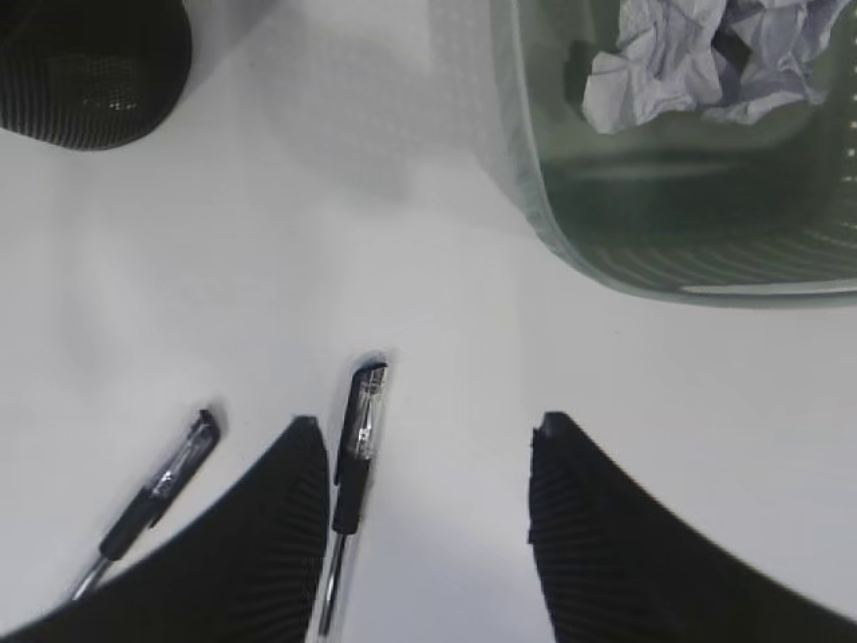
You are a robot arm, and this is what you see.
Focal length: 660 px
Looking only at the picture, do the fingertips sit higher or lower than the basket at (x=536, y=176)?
Lower.
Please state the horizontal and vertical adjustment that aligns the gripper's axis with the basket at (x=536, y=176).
2.9 centimetres right / 3.4 centimetres up.
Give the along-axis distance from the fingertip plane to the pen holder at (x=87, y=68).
9.2 centimetres.
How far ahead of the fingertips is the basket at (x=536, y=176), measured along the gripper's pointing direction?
5.8 centimetres.
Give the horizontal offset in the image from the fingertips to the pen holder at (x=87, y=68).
8.9 centimetres left.
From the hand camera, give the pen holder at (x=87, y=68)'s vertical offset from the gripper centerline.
5.5 centimetres up.
